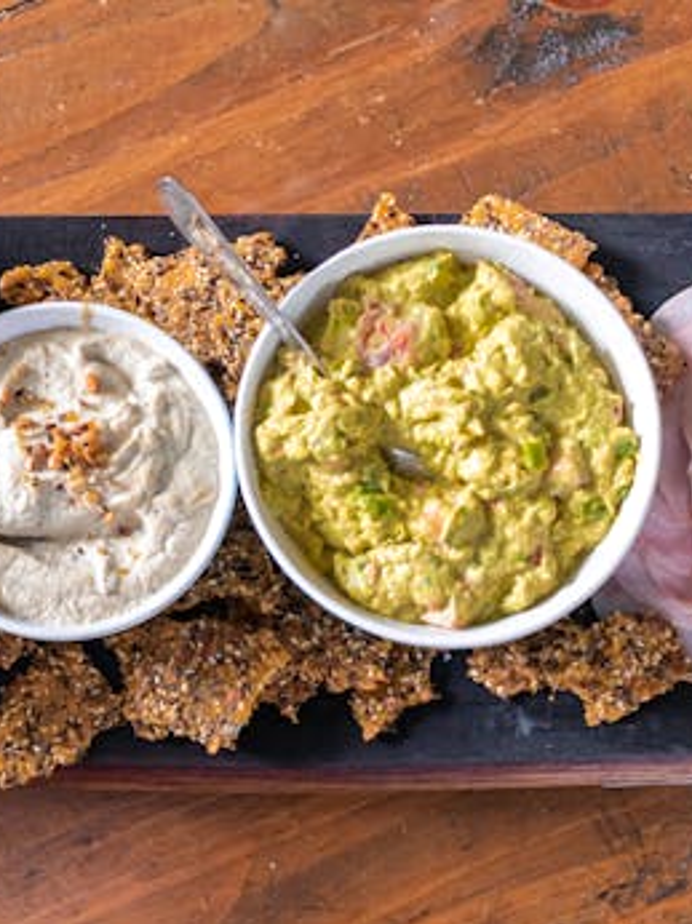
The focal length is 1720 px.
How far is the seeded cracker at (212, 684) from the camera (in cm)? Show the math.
Edges: (115, 654), (291, 654)
True span ≈ 6.0 cm
Span in pixels = 291 - 115 = 176 px
Depth = focal length × true span / span in pixels = 1720 × 6.0 / 176 = 58.6 cm
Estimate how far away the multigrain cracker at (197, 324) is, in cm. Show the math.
Edges: (104, 241), (249, 349)
True span ≈ 6.4 cm
Span in pixels = √((249 - 104)² + (349 - 241)²) = 181 px
Depth = focal length × true span / span in pixels = 1720 × 6.4 / 181 = 60.8 cm
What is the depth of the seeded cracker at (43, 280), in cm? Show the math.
Edges: (0, 286), (88, 279)
True span ≈ 3.3 cm
Span in pixels = √((88 - 0)² + (286 - 279)²) = 88 px
Depth = focal length × true span / span in pixels = 1720 × 3.3 / 88 = 64.5 cm
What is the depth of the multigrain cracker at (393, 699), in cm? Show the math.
Edges: (382, 644), (382, 734)
True span ≈ 3.1 cm
Span in pixels = 734 - 644 = 90 px
Depth = focal length × true span / span in pixels = 1720 × 3.1 / 90 = 59.2 cm
